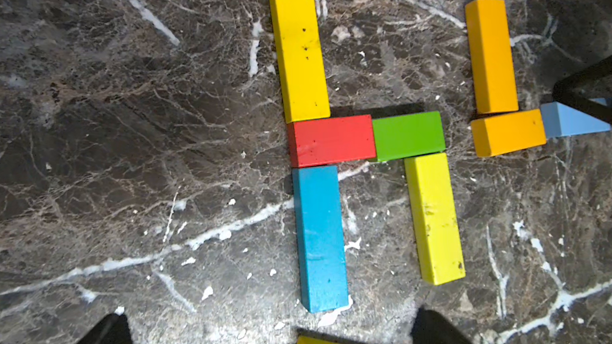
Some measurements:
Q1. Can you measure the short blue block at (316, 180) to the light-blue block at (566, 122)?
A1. 23.3 cm

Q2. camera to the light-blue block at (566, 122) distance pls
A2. 28.7 cm

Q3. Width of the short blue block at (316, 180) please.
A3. 3.2 cm

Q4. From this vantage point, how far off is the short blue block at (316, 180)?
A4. 22.9 cm

